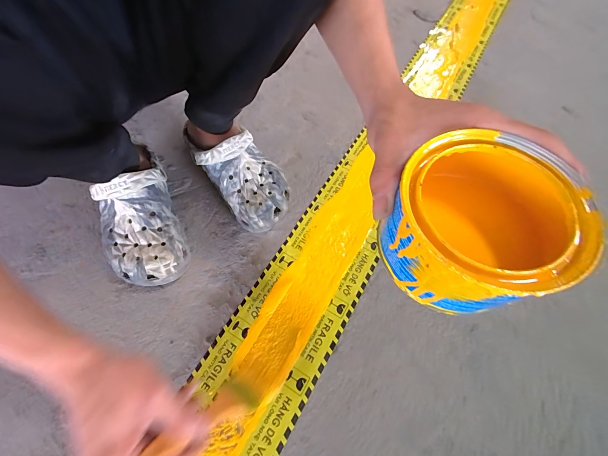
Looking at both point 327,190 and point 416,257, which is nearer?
point 416,257

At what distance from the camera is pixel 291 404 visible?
0.35m

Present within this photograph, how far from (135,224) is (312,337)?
0.29 m

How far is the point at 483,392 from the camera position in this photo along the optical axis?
363mm

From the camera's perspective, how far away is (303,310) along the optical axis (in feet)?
1.32

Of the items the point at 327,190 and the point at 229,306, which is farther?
the point at 327,190

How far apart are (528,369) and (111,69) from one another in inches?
23.62

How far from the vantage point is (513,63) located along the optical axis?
3.456 feet

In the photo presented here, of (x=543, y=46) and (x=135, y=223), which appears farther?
(x=543, y=46)

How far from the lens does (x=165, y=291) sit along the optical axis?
413 mm

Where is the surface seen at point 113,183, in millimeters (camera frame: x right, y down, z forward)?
(-249, -58, 367)

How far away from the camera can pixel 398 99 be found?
22.3 centimetres

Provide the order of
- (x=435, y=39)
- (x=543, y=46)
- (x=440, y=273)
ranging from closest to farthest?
(x=440, y=273) < (x=435, y=39) < (x=543, y=46)

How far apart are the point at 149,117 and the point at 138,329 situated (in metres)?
0.41

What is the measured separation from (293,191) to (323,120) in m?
0.19

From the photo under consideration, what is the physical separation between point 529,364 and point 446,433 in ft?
0.47

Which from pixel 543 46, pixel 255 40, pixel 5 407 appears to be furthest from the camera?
pixel 543 46

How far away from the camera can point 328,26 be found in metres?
0.28

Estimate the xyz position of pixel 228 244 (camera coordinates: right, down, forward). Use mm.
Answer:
(-121, 27, 452)

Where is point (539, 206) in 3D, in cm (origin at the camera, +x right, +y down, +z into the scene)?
(15.3, -1.4, 19.2)

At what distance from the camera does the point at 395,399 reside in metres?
0.36

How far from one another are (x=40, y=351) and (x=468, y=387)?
0.45 m

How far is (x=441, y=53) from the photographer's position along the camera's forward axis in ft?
2.40
